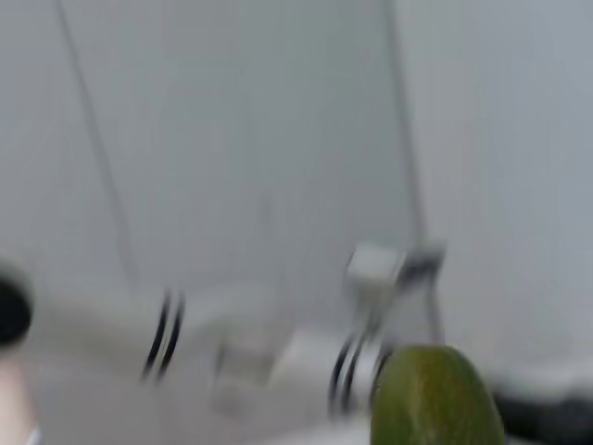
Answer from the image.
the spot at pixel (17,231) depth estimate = 1025 mm
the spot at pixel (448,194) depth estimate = 1052 mm
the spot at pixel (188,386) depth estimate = 1130 mm
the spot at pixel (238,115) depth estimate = 1066 mm
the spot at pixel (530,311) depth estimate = 867 mm
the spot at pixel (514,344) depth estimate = 941 mm
